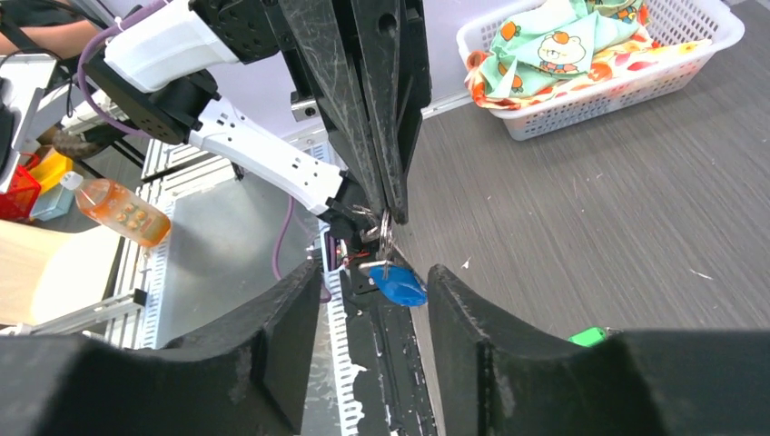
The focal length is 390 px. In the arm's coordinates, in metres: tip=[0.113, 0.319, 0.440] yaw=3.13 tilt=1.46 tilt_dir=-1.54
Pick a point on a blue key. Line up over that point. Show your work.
Blue key: pixel (399, 286)
Where the gripper would land: (475, 415)
Error right in the image ~ 0.002 m
Error up in the image ~ 0.007 m
Image right, in the arm's axes = (cos(yaw), sin(yaw)) = (cos(3.13), sin(3.13)) = (-1.000, 0.012)
Image up, in the arm's axes = (-sin(yaw), cos(yaw)) = (-0.012, -1.000)
Move = error right * image right + error up * image up = 0.002 * (-1.000, 0.012) + 0.007 * (-0.012, -1.000) = (-0.002, -0.007) m
Goal = tip + move = (0.113, 0.319) + (-0.002, -0.007) = (0.111, 0.312) m
Length of the move = sqrt((-0.002)**2 + (-0.007)**2) = 0.007 m
Lined up before the move (within 0.02 m)? 0.007 < 0.02, so yes
